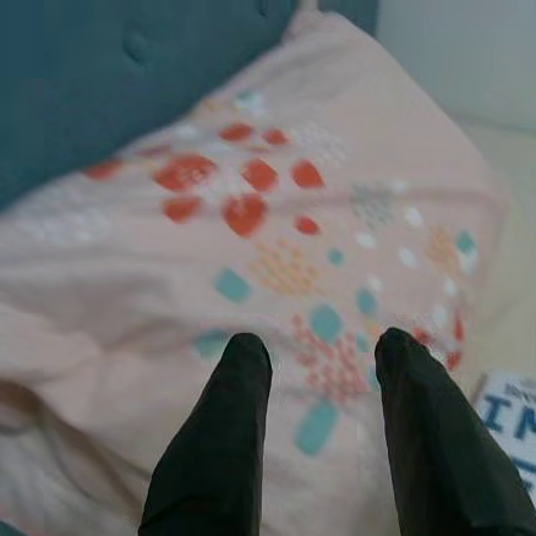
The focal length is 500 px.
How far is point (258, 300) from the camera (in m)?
0.324
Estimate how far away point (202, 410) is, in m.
0.076
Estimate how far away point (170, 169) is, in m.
0.354
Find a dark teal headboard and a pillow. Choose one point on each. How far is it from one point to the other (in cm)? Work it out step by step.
Dark teal headboard: pixel (11, 92), depth ~ 30.8 cm
Pillow: pixel (316, 211), depth ~ 38.9 cm
Gap in the image plane ~ 20.3 cm
Depth gap = 38.9 - 30.8 = 8.1 cm
Straight-line distance = sqrt(gap in the image plane**2 + depth gap**2) = sqrt(20.3**2 + 8.1**2) = 21.9 cm
